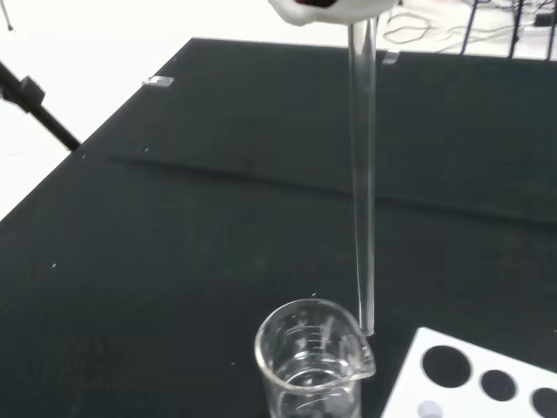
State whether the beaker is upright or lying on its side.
Upright

Is pixel (x=436, y=192) nearer than 10 inches to the camera or not?
no

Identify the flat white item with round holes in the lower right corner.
It looks like a rack for holding test tubes.

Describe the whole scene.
A clear glass beaker with a pouring spout stands on a dark work surface, with a long clear glass rod or tube hanging down beside it from a white part at the top. Part of a white panel with round holes is at the lower right. The background beyond the dark surface is bright white, with some cables at the upper right.

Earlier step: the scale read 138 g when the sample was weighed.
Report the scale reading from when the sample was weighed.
138 g

